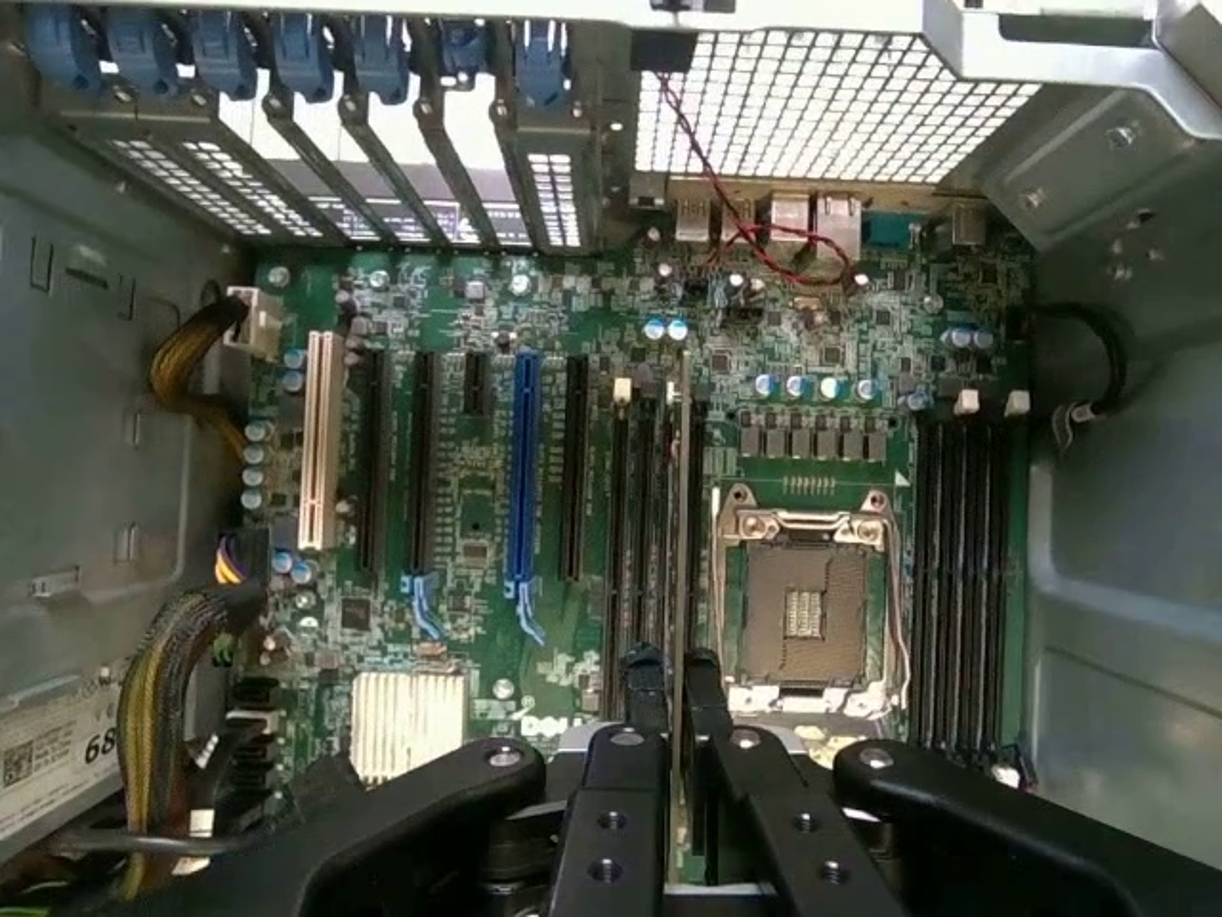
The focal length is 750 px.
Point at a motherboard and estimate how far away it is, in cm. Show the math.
Location: (464, 507)
Edges: (243, 518), (1021, 478)
Size in the image = sqrt((1021 - 243)**2 + (518 - 478)**2) = 779 px
Actual size ~ 31.8 cm
Distance from the camera = focal length * actual size / size in the image = 750 * 31.8 / 779 = 30.6 cm
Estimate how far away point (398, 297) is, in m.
0.308
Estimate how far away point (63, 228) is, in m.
0.212
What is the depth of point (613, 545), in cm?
30.3
